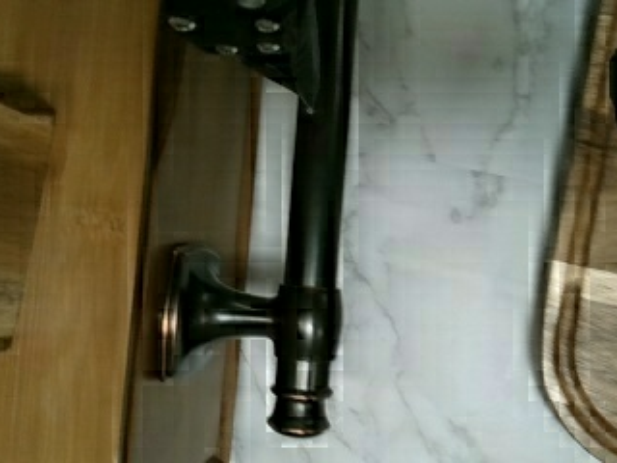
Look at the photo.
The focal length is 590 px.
Relative to the camera, pixel [201, 375] sits at a depth of 26.4 cm.
Seen from the camera, pixel [348, 369] lies at a depth of 30.6 cm.
Pixel [540, 303] is at a depth of 28.7 cm.
Of pixel [66, 188] and pixel [359, 377], the lower depth value goes to pixel [66, 188].
The nearer to the camera, of pixel [538, 242] and pixel [247, 305], is pixel [247, 305].
